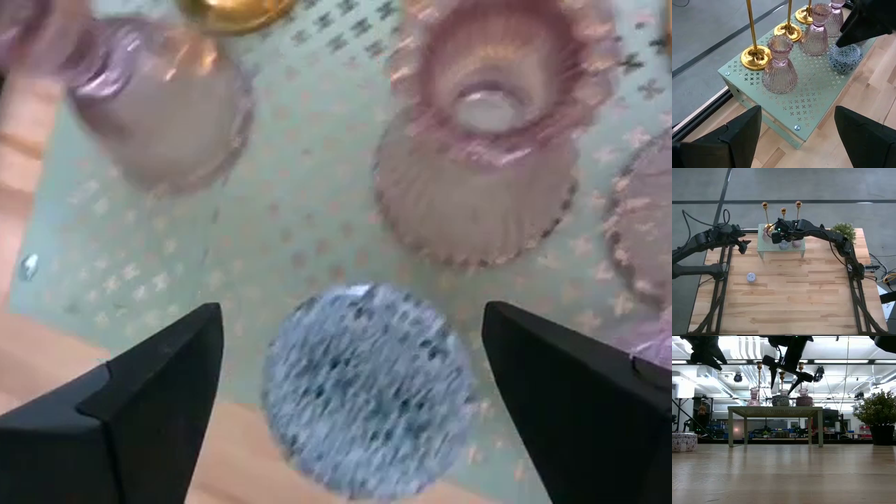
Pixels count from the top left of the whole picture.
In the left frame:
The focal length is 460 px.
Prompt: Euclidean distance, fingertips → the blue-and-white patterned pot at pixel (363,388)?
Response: 2.8 centimeters

